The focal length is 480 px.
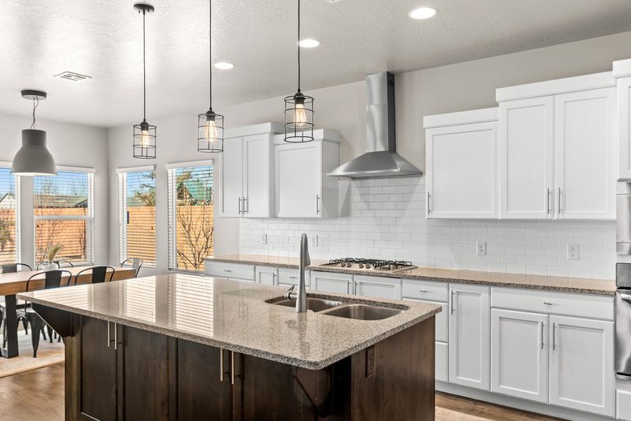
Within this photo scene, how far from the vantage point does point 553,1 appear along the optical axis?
3.16m

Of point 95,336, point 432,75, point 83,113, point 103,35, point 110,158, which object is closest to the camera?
point 95,336

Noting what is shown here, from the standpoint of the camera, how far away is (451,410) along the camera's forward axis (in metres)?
3.67

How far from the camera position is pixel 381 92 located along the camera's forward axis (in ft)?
15.4

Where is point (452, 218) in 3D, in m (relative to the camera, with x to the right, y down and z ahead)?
(1.20, 0.07, 4.32)

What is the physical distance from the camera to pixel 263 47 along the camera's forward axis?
392cm

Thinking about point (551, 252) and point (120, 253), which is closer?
point (551, 252)

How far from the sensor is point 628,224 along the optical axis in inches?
129

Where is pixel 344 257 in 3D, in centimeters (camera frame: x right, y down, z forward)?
(31, 51, 517)

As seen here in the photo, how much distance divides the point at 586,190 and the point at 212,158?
4.29 meters

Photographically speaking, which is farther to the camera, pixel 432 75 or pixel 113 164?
pixel 113 164

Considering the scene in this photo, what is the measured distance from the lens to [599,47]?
385cm

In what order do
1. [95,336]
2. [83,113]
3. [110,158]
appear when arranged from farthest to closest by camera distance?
[110,158] → [83,113] → [95,336]

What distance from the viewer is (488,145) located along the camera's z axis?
402cm

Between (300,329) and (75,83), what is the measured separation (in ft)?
13.4

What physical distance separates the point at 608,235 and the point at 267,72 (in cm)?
321

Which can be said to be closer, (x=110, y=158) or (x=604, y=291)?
(x=604, y=291)

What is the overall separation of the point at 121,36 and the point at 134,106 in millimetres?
2589

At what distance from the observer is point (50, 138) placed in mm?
6791

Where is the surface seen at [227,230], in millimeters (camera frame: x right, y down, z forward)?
(-1143, 260, 6186)

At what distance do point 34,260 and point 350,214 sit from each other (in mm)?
4589

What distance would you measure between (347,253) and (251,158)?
1495 mm

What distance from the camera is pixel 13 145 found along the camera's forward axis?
20.8ft
